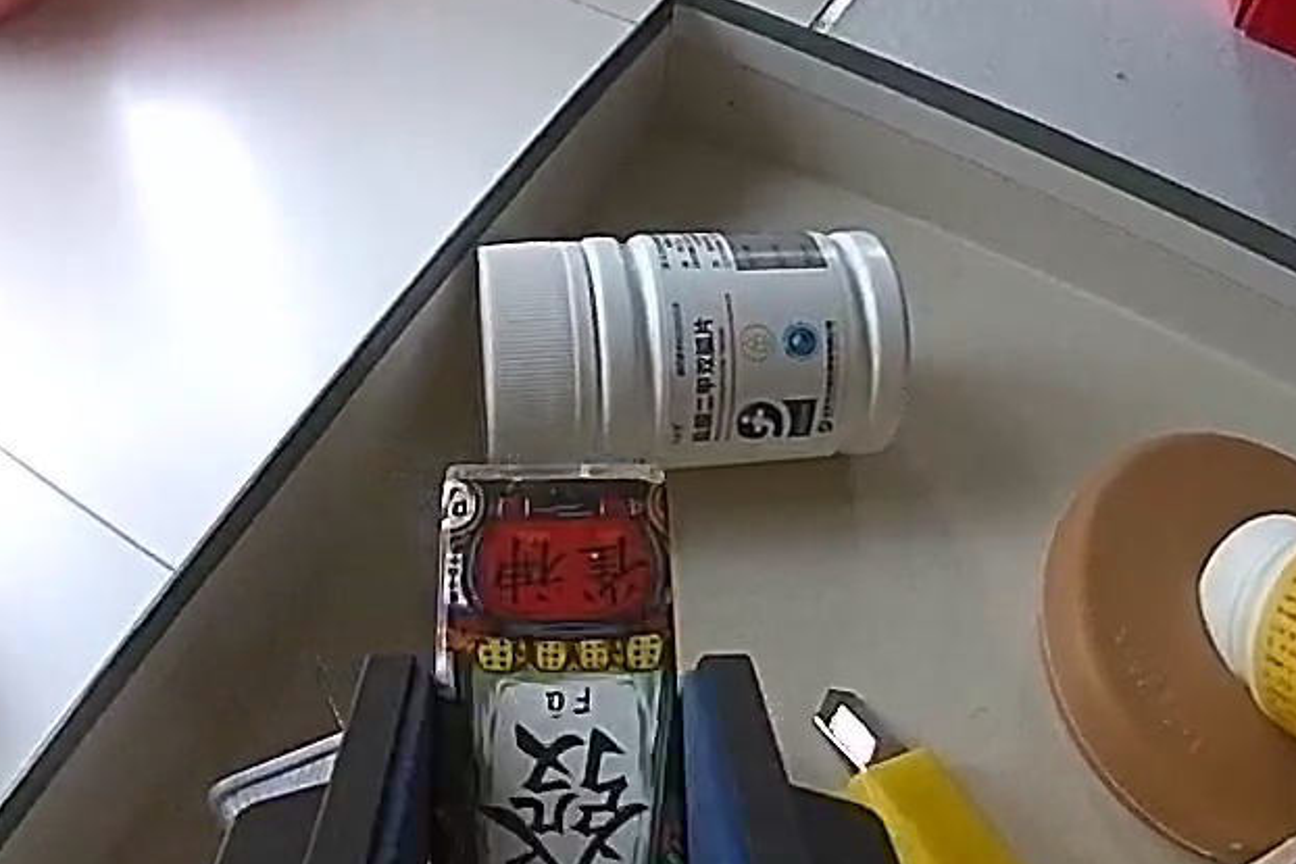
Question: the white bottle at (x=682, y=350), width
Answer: 0.037 m

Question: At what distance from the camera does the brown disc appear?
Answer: 0.178 m

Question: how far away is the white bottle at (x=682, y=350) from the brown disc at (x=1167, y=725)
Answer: 0.097 m

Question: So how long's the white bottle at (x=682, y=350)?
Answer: 0.067 m

